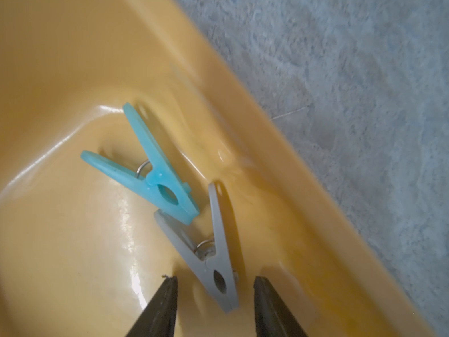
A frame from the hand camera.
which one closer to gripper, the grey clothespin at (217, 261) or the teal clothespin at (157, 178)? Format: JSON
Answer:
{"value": "grey clothespin"}
